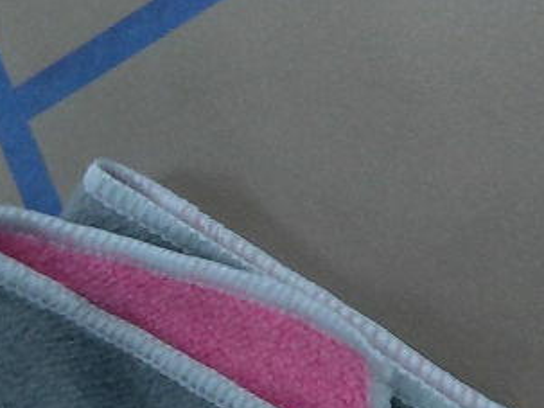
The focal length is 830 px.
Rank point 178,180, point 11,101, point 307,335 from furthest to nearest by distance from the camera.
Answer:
1. point 11,101
2. point 178,180
3. point 307,335

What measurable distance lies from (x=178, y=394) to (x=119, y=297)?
1.04 inches

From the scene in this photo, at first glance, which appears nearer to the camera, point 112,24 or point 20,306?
point 20,306

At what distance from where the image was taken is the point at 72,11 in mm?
228

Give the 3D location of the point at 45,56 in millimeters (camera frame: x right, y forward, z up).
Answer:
(-59, 229, 39)

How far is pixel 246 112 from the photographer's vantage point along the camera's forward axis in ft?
0.676

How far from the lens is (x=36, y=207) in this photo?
0.733 ft

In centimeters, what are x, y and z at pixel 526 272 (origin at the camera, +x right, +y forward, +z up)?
(5.6, 17.7, -1.5)

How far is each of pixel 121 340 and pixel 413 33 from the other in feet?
0.322

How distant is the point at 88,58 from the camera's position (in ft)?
0.735

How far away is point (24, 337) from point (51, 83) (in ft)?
0.227

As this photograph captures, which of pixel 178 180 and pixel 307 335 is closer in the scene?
pixel 307 335

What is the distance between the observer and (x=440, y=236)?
0.185 metres

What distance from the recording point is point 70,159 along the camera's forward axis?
0.222 meters

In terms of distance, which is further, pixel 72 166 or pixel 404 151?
pixel 72 166

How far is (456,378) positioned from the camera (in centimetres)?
17.9

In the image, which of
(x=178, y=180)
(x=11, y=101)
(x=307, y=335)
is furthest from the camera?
(x=11, y=101)

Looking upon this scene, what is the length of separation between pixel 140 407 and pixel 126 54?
8.9 centimetres

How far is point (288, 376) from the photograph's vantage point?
18.1 cm

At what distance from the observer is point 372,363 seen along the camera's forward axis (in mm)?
176

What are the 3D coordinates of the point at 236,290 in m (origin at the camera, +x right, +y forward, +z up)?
(-0.008, 0.187, -0.019)

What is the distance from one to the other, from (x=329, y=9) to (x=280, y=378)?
88 millimetres

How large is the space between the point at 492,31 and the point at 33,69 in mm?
121
